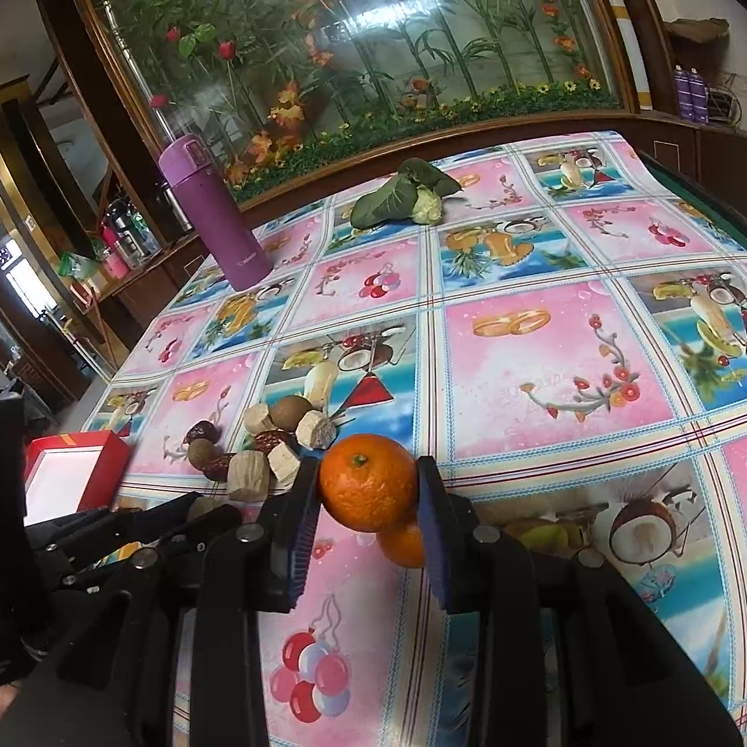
- which farther the mandarin at (368,481) vs the table at (542,357): the table
- width of the mandarin at (368,481): 30 mm
